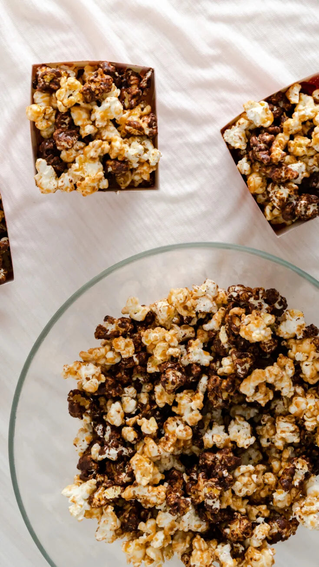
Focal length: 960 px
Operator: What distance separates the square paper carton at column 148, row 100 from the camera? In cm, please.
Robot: 71.6
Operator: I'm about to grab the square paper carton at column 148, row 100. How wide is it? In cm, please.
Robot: 11.1
